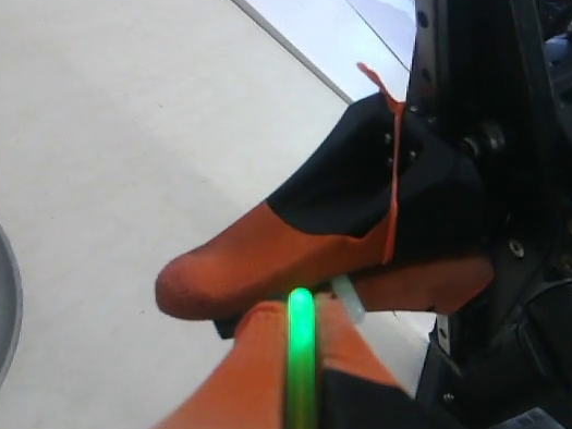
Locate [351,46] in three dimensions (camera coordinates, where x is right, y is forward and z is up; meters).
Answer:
(0.133, 1.076, 0.343)

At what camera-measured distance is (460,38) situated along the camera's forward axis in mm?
152

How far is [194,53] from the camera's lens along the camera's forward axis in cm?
70.7

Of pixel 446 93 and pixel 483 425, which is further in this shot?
pixel 483 425

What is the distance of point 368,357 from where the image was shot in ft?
0.29

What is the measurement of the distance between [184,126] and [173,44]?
161mm

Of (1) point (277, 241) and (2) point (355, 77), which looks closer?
(1) point (277, 241)

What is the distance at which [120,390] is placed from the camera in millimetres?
373

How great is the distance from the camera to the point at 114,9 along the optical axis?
66.7 cm

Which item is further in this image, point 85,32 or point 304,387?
point 85,32

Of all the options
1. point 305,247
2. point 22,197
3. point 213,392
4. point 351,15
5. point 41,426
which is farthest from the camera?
point 351,15

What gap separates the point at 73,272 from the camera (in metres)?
0.41

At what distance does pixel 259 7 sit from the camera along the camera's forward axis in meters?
0.93

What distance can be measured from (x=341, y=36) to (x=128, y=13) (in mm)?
521

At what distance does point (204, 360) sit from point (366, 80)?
2.383 feet

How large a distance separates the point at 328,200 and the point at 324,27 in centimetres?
96.3

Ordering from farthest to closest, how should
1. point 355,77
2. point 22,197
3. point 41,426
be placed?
point 355,77 > point 22,197 > point 41,426

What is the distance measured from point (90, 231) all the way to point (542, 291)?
404mm

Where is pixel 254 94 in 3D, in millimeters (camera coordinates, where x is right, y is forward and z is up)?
(-43, 730, 165)

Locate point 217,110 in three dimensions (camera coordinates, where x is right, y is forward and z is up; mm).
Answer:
(-84, 653, 128)

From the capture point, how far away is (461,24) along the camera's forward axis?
0.488 feet

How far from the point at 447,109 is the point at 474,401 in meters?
0.46

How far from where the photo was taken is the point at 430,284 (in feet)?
0.59
